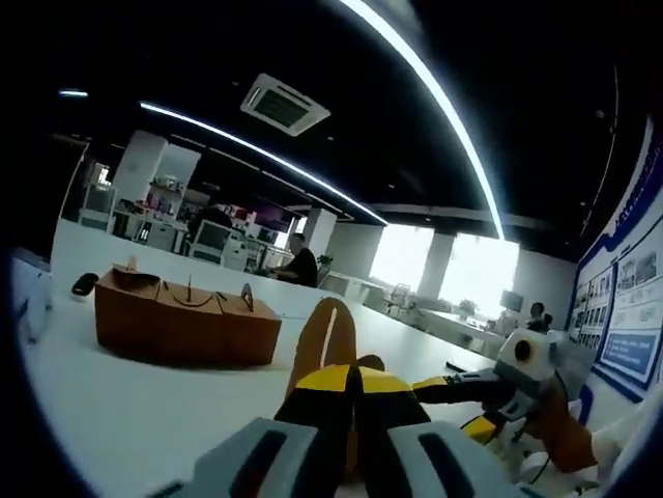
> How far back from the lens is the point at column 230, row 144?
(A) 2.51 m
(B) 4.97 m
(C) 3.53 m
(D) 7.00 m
C
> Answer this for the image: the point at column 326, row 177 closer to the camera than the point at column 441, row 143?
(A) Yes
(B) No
B
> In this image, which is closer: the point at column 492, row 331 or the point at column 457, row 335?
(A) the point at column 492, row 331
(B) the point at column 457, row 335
A
